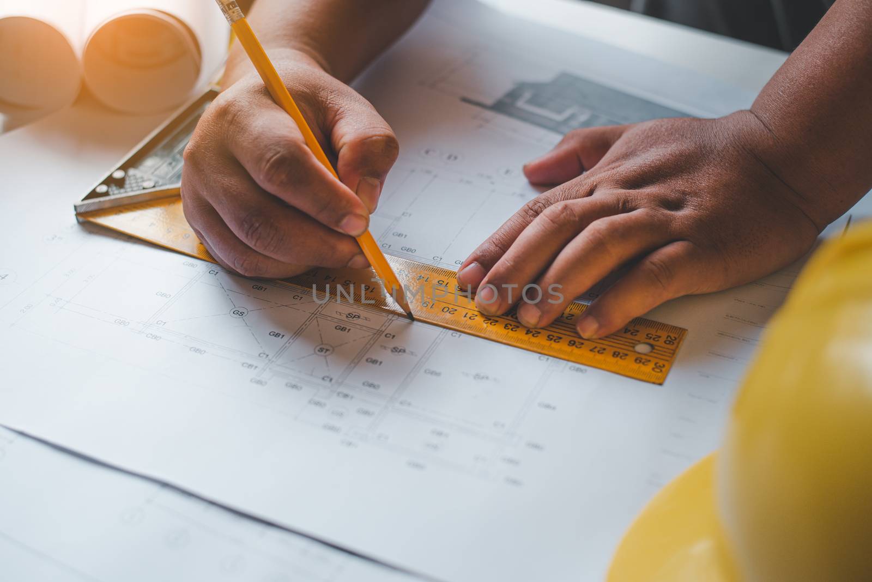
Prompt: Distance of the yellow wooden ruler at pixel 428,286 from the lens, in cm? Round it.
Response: About 47 centimeters

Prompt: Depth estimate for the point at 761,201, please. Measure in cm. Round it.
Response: About 46 centimeters

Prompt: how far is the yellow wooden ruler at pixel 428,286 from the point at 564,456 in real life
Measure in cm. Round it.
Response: About 11 centimeters

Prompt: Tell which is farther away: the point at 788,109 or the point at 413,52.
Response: The point at 413,52

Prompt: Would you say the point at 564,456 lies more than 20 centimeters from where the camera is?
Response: Yes

